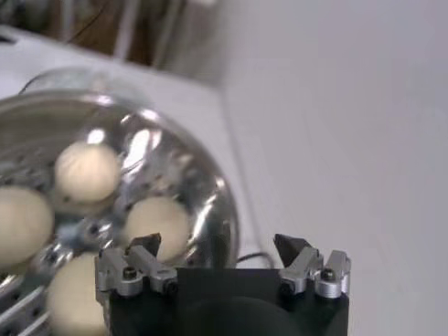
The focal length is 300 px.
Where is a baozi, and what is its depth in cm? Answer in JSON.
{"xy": [87, 171], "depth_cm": 33.7}
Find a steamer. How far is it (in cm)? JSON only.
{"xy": [215, 213], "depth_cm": 35.1}
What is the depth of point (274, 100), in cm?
64.9
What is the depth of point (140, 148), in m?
0.422
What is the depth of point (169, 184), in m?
0.418
